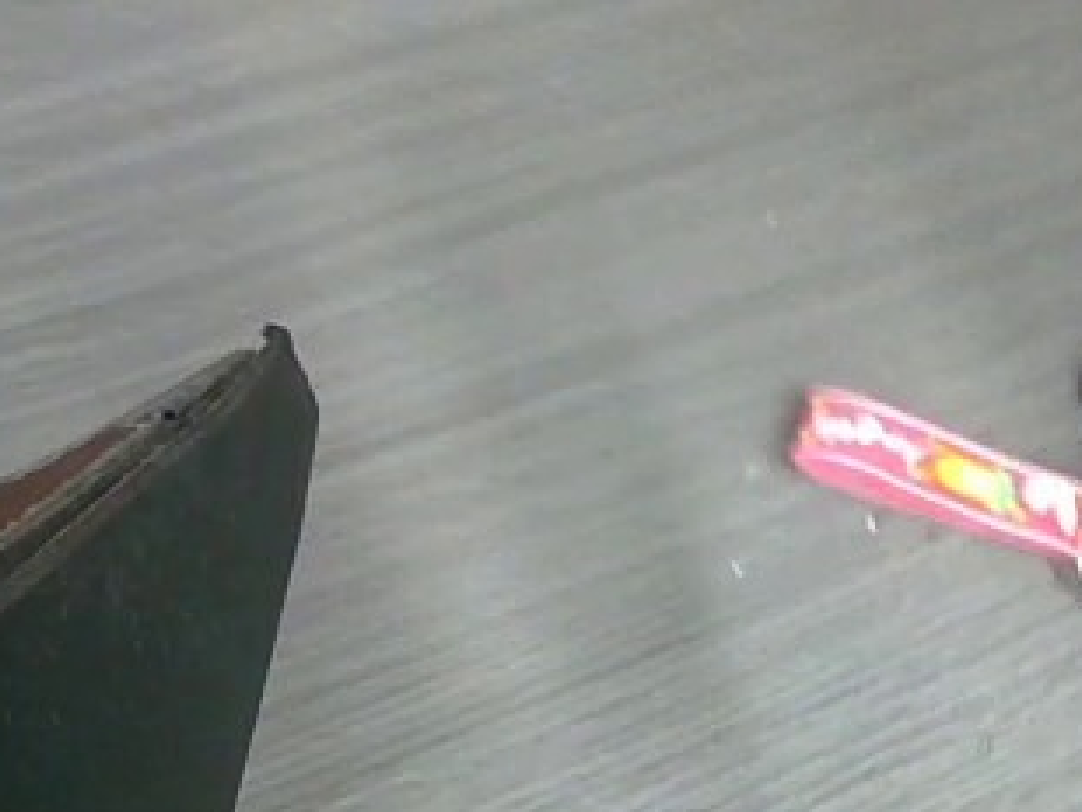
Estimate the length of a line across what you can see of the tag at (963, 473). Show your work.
Actual size ≈ 2.1 cm
Opposite edges: (944, 522), (976, 441)
Size in the image = √((976 − 944)² + (522 − 441)²) = 87 px
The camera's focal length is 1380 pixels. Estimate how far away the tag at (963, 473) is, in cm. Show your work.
Distance = focal length × actual size ÷ size in the image = 1380 × 2.1 ÷ 87 = 33.3 cm
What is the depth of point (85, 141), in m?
0.310
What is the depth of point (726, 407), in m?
0.327
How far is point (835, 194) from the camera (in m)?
0.349
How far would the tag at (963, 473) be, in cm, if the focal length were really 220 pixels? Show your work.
Distance = focal length × actual size ÷ size in the image = 220 × 2.1 ÷ 87 = 5.3 cm
